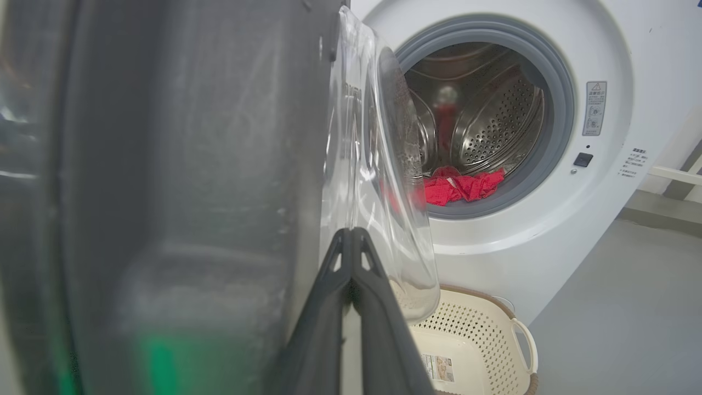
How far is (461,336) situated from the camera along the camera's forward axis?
2.004 feet

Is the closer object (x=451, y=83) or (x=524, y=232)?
(x=524, y=232)

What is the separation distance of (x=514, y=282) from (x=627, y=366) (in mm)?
382

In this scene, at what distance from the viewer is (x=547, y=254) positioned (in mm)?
493

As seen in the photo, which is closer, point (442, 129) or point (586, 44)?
point (586, 44)

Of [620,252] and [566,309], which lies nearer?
[566,309]

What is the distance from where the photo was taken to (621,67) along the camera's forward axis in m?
0.34

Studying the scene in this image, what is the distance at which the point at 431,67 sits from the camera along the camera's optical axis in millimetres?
681

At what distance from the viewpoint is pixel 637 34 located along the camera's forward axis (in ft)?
1.01

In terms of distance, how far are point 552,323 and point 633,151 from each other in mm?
514

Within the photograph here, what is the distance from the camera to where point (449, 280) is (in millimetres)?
581

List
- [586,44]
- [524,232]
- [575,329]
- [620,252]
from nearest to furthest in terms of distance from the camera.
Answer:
[586,44], [524,232], [575,329], [620,252]

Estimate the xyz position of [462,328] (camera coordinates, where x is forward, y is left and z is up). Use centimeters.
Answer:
(61.0, -25.9, -31.9)

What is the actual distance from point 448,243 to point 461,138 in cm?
36.2

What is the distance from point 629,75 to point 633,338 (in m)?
0.71

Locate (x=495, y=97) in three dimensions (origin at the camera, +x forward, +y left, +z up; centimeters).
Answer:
(68.8, -37.7, 24.1)

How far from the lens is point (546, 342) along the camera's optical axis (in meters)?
0.63

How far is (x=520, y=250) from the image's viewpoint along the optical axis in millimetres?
502

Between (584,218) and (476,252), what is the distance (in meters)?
0.19

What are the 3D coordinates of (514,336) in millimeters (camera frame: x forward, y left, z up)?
(505, -316, -283)

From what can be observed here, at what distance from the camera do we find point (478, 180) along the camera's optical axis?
510 mm

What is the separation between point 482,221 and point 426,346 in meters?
0.31

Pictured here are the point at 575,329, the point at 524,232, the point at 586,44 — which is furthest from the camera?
the point at 575,329
